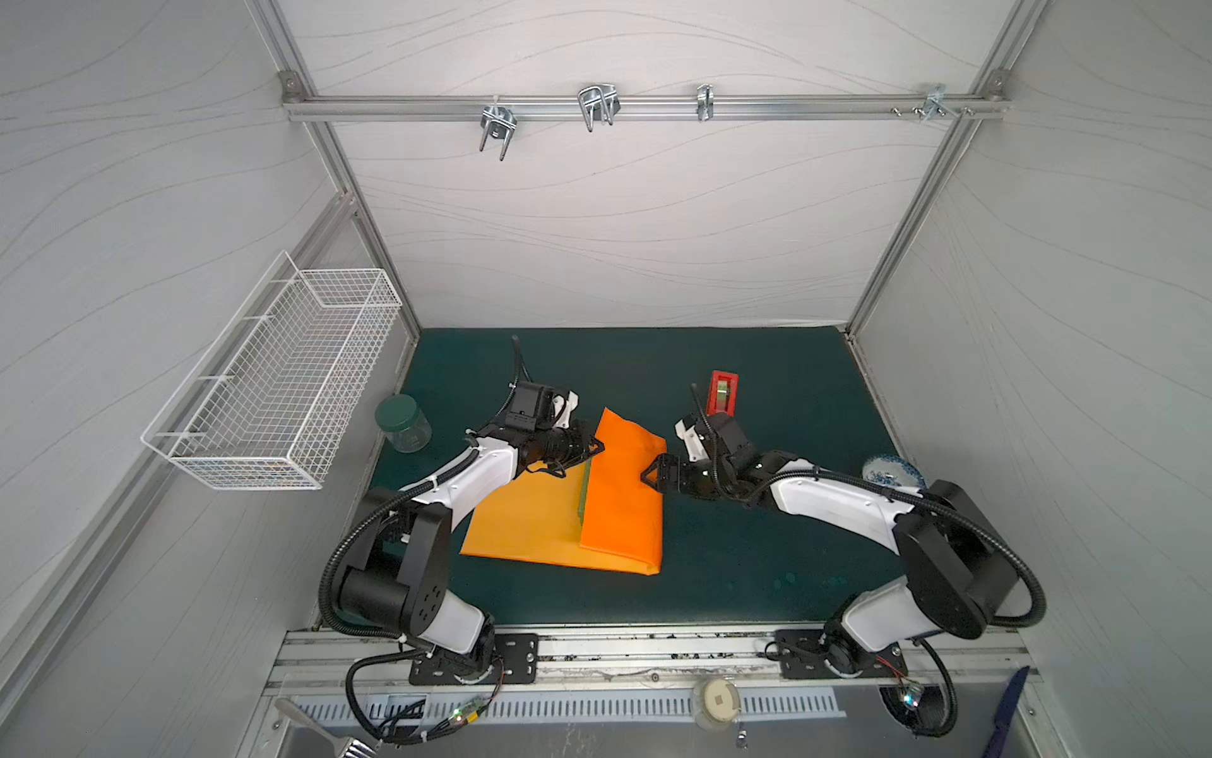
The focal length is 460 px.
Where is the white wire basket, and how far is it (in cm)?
(276, 397), 70.6 cm
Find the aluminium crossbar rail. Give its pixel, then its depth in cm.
(296, 108), 79.3 cm
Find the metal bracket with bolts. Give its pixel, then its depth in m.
(935, 105), 0.788 m
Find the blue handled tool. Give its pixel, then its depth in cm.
(1010, 700), 72.0 cm
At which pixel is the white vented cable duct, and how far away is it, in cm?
(350, 708), 67.7 cm
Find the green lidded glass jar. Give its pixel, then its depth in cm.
(400, 417), 93.1 cm
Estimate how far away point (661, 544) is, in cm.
83.0
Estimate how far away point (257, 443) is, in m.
0.65
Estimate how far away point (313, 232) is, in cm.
85.3
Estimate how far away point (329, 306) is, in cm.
82.9
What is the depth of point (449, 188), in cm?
96.7
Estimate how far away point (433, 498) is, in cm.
48.8
